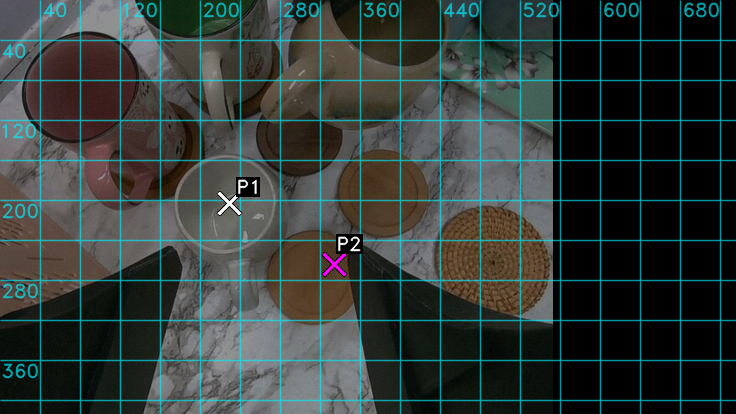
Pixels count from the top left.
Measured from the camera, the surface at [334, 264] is 33.0 cm away.
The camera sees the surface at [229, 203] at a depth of 33.6 cm.
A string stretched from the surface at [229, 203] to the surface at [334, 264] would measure 12.0 cm.
